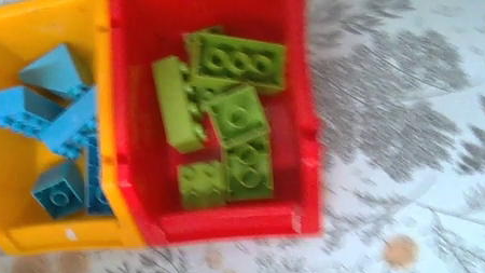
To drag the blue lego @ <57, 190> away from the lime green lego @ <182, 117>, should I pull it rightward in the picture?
no

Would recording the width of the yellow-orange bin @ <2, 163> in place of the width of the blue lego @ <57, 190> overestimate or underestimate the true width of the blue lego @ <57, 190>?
overestimate

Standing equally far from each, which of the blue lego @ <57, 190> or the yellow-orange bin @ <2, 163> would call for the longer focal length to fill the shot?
the blue lego

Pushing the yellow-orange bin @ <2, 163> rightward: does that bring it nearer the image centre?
yes

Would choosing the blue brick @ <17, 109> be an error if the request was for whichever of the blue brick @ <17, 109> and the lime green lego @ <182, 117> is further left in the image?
no

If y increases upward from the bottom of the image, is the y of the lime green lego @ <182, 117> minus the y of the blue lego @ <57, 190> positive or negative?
positive

